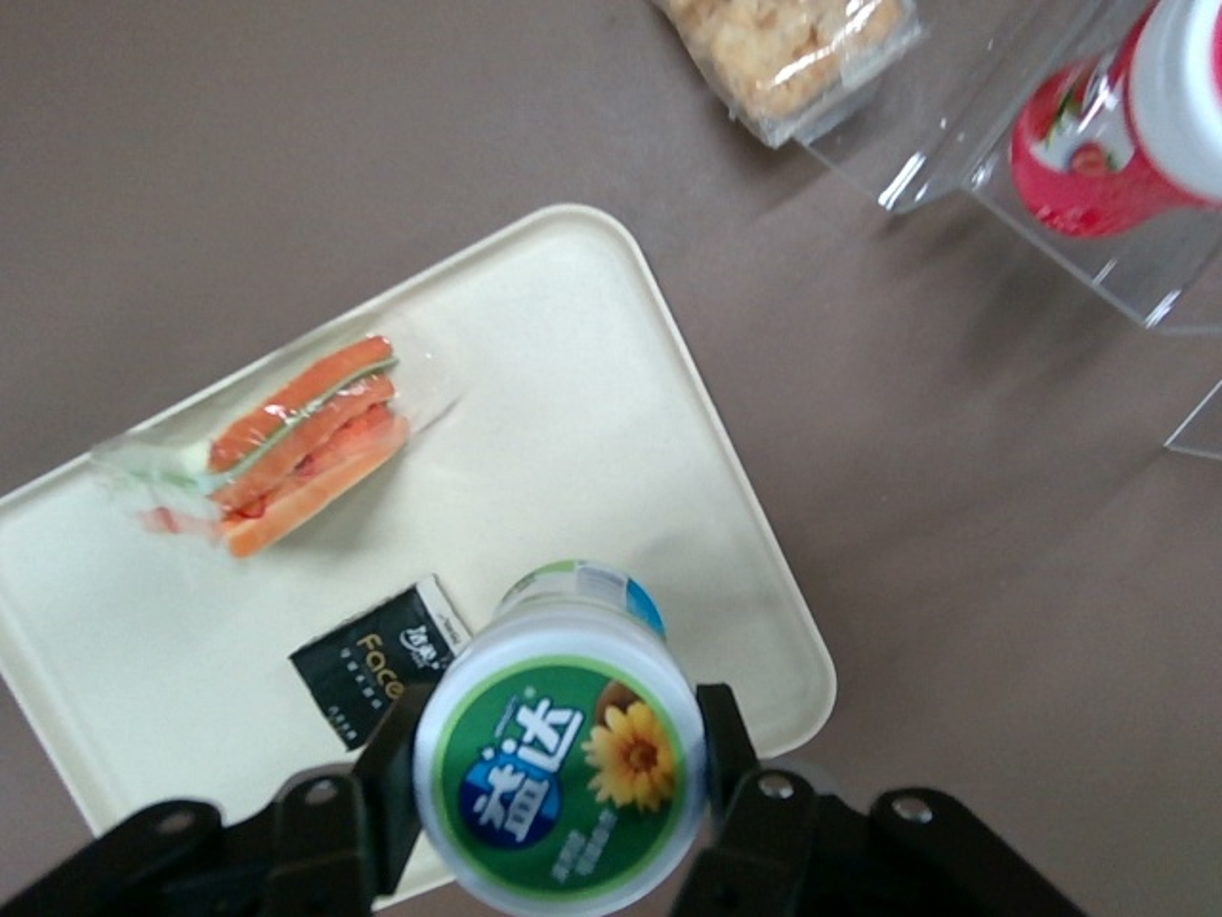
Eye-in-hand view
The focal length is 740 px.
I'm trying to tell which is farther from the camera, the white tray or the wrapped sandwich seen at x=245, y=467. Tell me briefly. My answer is the white tray.
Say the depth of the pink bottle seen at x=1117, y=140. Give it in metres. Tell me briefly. The camera is 0.165 m from the pink bottle seen at x=1117, y=140.
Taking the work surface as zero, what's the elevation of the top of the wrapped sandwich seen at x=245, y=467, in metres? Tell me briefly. Its top is 0.103 m up.
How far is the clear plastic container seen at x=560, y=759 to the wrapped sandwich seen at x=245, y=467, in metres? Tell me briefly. Looks like 0.181 m.
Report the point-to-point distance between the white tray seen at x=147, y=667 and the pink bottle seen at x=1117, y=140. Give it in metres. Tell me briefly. That's roughly 0.446 m.
